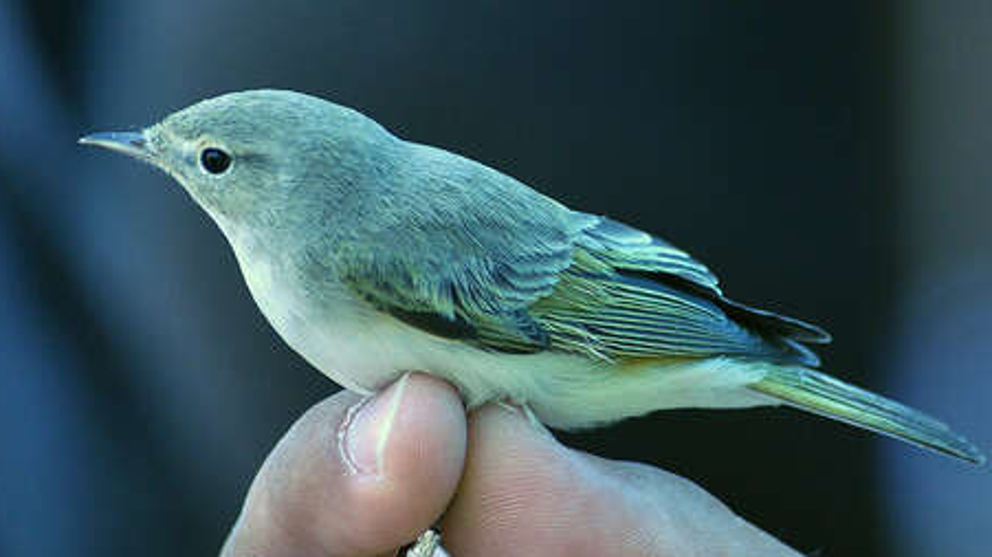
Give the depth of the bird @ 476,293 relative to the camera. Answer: Looking through the camera, the bird @ 476,293 is about 162 mm away.
